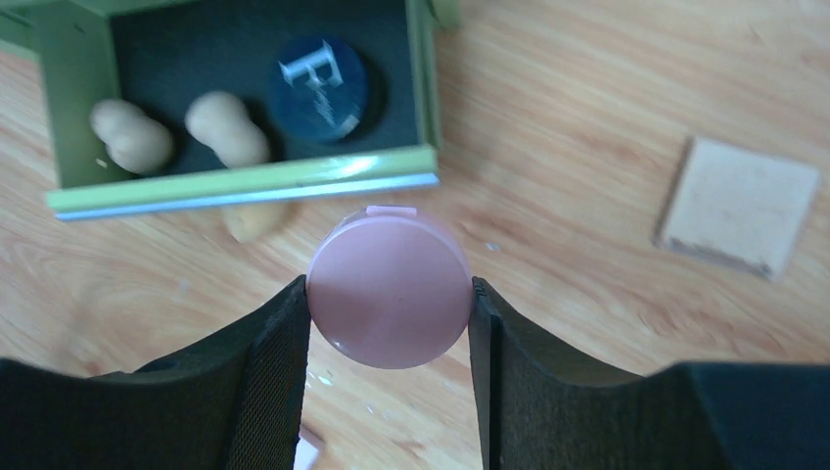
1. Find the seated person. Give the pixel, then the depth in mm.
no seated person in view
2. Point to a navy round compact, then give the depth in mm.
(317,88), 252 mm
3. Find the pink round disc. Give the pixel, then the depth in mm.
(387,279), 129 mm
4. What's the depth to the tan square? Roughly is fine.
240 mm
